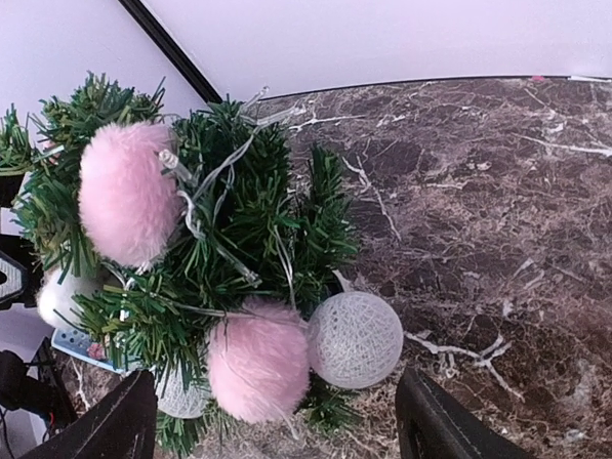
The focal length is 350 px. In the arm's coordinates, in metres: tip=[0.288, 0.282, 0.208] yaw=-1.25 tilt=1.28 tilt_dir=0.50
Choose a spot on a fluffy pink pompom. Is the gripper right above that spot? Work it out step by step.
Fluffy pink pompom: at (258, 367)
Where the gripper would land: (411, 442)
Gap right in the image ~ -0.027 m
Gap up in the image ~ 0.023 m
Image right, in the arm's axes = (cos(yaw), sin(yaw)) = (cos(-1.25), sin(-1.25)) = (0.315, -0.949)
Image up, in the arm's axes = (-sin(yaw), cos(yaw)) = (0.949, 0.315)
Move = gap right * image right + gap up * image up = -0.027 * (0.315, -0.949) + 0.023 * (0.949, 0.315) = (0.013, 0.033) m
Goal = tip + move = (0.288, 0.282) + (0.013, 0.033) = (0.301, 0.315) m
Distance to move = sqrt(0.013**2 + 0.033**2) = 0.035 m
Lined up (within 0.02 m)? 0.035 >= 0.02, so no
